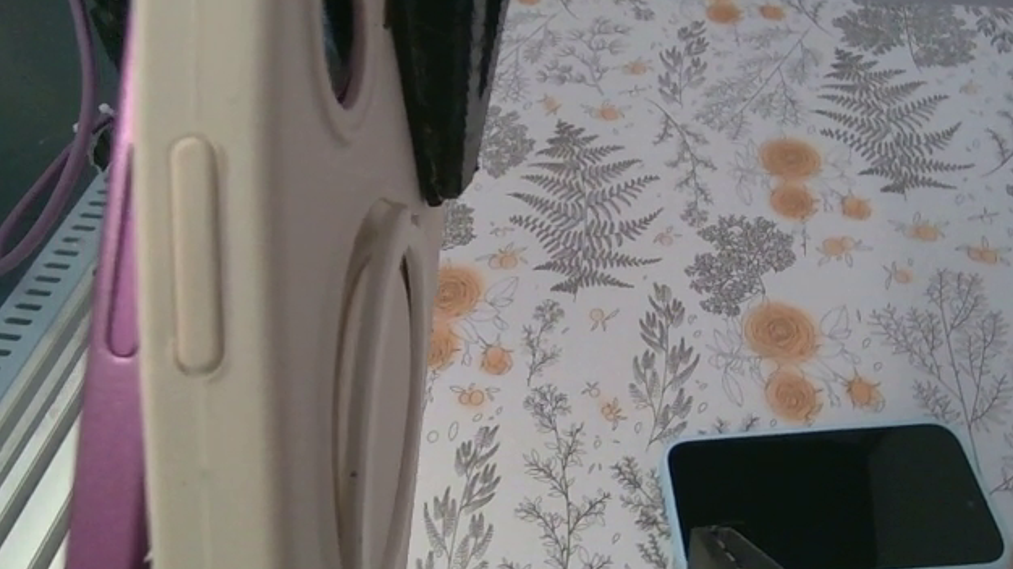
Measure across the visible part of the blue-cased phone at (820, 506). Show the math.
Physical size ≈ 15.3 cm
Edge pixels: (666, 516), (989, 496)
Size in pixels = √((989 − 666)² + (516 − 496)²) = 324 px
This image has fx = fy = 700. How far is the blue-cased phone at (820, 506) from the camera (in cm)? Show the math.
Distance from the camera = focal length × physical size / size in pixels = 700 × 15.3 / 324 = 33.1 cm
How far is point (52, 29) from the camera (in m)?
0.596
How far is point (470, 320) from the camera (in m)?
0.412
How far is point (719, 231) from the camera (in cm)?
44.0
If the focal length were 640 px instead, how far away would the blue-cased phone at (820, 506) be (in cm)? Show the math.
Distance from the camera = focal length × physical size / size in pixels = 640 × 15.3 / 324 = 30.2 cm
